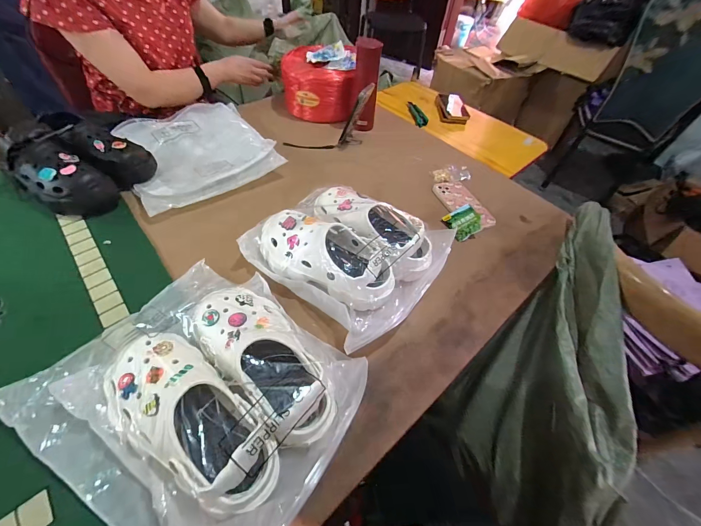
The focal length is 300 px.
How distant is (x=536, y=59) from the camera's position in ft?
5.021

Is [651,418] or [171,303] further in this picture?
[651,418]

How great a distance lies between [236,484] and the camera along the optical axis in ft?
1.010

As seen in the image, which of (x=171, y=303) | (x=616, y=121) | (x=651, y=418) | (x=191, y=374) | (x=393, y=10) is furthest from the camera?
(x=393, y=10)

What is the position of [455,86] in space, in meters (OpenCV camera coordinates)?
(0.566, -0.957, 1.612)

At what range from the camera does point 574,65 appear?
142.2 centimetres

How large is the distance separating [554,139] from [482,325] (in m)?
1.584

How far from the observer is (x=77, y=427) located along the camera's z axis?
0.376 m

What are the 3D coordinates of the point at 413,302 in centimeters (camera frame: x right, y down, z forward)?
(10.1, 6.4, 48.0)

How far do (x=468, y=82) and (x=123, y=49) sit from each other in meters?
1.475

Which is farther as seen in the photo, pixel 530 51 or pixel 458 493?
pixel 530 51

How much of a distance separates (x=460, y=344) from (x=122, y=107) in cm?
109.6

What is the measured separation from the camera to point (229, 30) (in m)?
1.074

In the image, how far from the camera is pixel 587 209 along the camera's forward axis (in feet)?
2.043

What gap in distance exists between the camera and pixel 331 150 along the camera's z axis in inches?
31.07

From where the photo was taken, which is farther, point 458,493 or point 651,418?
point 651,418

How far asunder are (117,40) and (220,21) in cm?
42.4

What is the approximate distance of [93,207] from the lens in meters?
0.596

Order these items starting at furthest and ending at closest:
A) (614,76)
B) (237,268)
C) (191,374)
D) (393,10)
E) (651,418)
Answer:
(393,10) → (614,76) → (651,418) → (237,268) → (191,374)

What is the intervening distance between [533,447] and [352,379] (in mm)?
383

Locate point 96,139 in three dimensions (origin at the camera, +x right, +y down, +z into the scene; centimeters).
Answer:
(-53.2, -25.9, 62.4)

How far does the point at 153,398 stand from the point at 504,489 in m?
0.628

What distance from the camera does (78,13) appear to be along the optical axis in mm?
685
